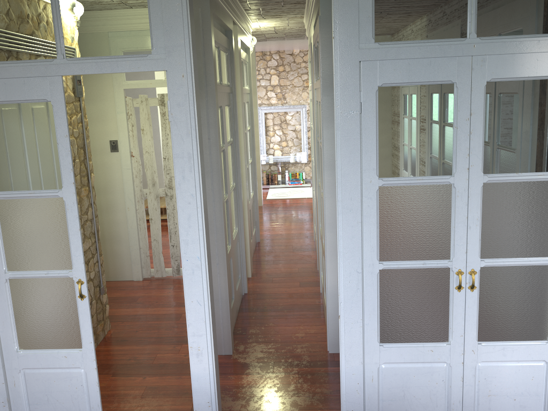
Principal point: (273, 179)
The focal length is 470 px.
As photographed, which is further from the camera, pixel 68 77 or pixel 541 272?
pixel 68 77

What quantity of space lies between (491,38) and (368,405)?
196cm

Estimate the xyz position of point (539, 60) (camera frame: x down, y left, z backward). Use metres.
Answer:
(-0.55, -1.23, -2.18)

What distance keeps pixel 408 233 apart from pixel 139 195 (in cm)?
369

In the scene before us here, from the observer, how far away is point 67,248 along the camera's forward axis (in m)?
2.47

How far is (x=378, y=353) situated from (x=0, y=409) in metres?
2.10

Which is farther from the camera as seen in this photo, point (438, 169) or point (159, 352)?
point (159, 352)

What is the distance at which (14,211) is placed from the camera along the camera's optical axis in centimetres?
245

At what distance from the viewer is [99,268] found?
13.5ft

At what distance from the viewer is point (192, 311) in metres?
2.47

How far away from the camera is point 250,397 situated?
3.26 metres

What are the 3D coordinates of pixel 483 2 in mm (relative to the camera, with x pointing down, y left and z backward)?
(-806, -959, -2168)

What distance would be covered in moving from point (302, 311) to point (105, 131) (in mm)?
2857

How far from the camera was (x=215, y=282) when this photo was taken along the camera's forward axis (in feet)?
12.2

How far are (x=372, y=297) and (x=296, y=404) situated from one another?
1220mm

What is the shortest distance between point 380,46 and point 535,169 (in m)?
0.96

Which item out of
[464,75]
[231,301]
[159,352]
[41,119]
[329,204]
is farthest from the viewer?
[231,301]

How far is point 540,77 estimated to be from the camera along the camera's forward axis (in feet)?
7.25

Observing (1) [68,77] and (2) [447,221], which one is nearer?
(2) [447,221]

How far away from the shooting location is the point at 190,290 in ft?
8.05

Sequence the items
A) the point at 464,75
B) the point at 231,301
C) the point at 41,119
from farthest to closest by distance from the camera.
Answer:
the point at 231,301 > the point at 41,119 > the point at 464,75

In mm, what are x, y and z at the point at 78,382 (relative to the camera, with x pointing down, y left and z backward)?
(1119, 1074, -2602)

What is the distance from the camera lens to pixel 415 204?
92.4 inches
